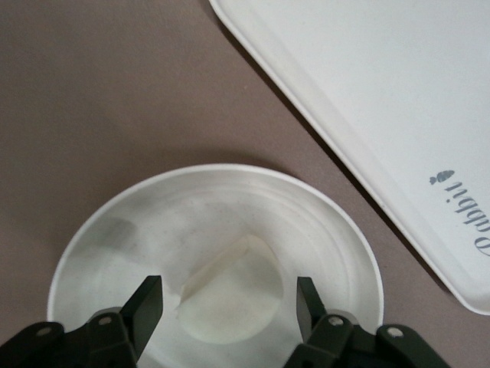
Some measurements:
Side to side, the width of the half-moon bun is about 77 millimeters.
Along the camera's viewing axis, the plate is 156 millimeters out.
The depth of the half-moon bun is 195 millimeters.
